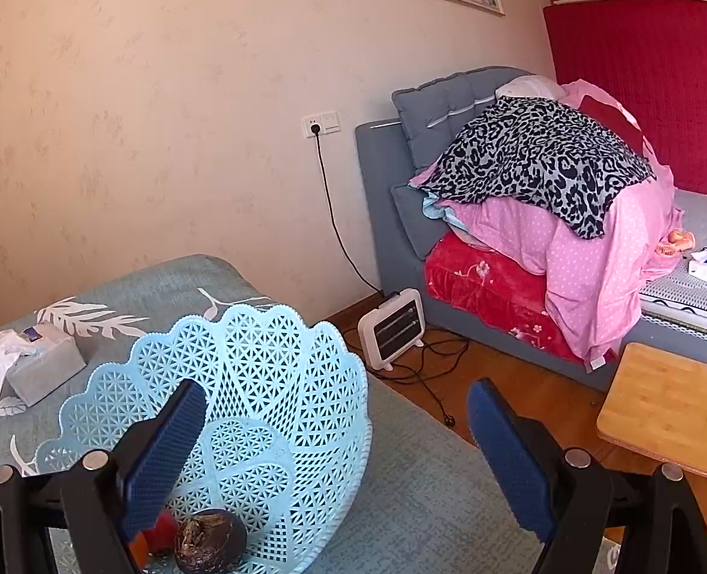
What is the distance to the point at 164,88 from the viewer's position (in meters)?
1.02

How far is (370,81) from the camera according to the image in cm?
152.8

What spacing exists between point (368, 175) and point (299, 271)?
0.52m

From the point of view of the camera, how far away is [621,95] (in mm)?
2313

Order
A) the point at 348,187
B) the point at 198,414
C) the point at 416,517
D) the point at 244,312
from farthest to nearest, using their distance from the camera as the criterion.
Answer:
1. the point at 348,187
2. the point at 244,312
3. the point at 416,517
4. the point at 198,414

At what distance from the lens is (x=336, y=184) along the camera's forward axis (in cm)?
155.7

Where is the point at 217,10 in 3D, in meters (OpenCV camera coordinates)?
(-0.493, -1.045, 1.038)

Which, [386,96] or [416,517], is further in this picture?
[386,96]

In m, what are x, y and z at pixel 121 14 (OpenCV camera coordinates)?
(-0.789, -0.954, 0.827)

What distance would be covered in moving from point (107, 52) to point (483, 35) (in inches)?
87.42

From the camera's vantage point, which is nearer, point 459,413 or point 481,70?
point 459,413

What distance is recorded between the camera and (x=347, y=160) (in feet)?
5.12

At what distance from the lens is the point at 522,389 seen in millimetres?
1189

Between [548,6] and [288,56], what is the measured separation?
2982 mm

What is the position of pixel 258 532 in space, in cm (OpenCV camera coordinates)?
(-4.8, 13.1, 16.1)

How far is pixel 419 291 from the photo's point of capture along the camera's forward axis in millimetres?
1613

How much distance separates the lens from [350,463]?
148 mm

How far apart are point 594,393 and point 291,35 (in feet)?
5.83

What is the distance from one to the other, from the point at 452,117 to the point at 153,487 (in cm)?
174.2

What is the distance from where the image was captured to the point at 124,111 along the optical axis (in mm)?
965

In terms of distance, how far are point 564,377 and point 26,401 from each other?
146.2 cm

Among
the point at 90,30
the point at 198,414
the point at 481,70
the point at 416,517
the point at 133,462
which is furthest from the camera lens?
the point at 481,70
